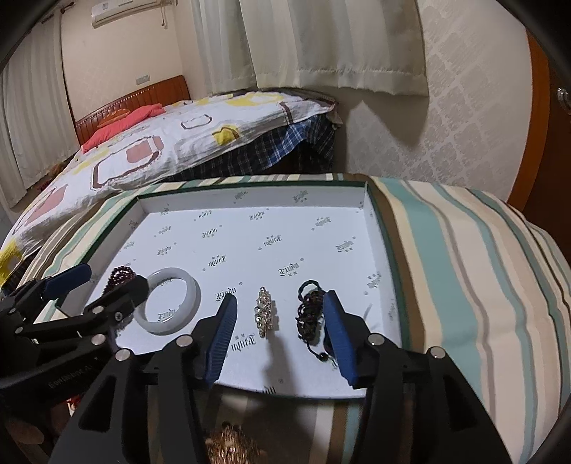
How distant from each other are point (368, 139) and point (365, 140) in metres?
0.01

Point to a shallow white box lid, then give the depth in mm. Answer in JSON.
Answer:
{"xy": [321, 200], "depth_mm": 248}

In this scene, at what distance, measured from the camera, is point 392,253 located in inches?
6.05

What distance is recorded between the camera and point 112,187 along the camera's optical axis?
460 mm

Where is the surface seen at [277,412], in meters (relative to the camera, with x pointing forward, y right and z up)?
(0.110, -0.001, -0.107)

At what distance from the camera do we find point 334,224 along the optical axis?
0.753 ft

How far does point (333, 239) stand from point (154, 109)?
2183 millimetres

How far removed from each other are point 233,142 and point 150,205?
16.30 inches

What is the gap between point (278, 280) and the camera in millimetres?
187

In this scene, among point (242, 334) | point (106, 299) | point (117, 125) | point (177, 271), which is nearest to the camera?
point (106, 299)

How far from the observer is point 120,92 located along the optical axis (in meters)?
1.49

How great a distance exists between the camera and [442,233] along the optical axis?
195mm

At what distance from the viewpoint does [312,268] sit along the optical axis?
0.19 m

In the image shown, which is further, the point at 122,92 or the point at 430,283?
the point at 122,92

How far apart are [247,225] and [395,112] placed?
671 mm

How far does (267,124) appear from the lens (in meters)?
0.65

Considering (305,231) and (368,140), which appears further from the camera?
(368,140)

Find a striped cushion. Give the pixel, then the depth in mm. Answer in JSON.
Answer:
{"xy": [464, 268], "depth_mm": 164}

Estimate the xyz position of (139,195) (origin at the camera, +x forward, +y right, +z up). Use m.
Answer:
(0.282, -0.213, 0.076)
